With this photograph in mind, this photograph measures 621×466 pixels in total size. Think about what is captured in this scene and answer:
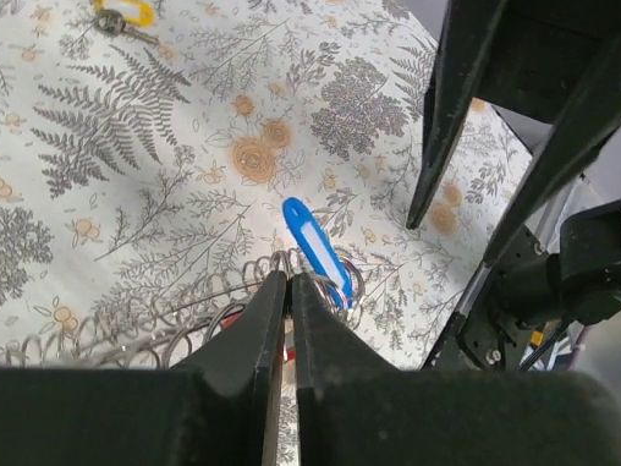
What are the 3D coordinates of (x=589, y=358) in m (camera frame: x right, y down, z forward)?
(0.324, 0.146, 0.558)

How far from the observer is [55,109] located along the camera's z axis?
0.337 meters

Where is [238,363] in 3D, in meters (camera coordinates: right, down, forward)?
(-0.012, 0.022, 0.079)

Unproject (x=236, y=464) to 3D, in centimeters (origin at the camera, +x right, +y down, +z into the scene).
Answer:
(-0.9, 2.7, 5.7)

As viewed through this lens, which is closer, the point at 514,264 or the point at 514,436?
the point at 514,436

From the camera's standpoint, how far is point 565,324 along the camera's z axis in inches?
17.95

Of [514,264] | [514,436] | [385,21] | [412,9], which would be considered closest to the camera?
[514,436]

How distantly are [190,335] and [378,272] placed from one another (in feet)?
0.611

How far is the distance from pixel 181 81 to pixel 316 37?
7.23 inches

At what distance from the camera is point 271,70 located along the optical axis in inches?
18.23

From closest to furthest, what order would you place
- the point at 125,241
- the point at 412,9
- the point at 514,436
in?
the point at 514,436 < the point at 125,241 < the point at 412,9

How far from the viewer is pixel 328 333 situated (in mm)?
96

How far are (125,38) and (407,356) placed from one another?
365 millimetres

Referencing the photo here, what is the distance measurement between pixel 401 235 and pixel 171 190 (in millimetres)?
228

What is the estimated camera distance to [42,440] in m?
0.031

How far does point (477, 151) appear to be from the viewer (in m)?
0.596

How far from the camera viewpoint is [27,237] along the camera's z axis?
0.298 meters

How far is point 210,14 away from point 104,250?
10.25 inches

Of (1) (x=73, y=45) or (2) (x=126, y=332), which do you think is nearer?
(2) (x=126, y=332)

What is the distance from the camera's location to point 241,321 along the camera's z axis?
10.2 cm

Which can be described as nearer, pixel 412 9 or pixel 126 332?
pixel 126 332

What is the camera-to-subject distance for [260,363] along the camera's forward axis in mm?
79

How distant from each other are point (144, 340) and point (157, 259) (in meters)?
0.057
